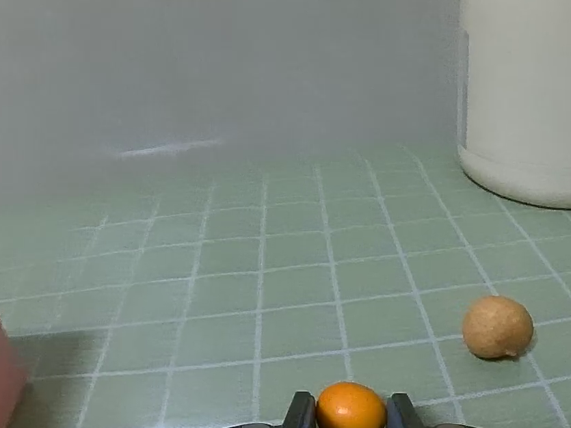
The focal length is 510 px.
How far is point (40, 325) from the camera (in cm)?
24.0
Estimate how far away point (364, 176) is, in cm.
36.5
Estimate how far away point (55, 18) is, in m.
0.326
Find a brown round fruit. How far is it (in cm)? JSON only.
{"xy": [498, 327], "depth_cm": 19.1}
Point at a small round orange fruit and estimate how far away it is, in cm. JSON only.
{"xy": [350, 410], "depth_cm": 14.4}
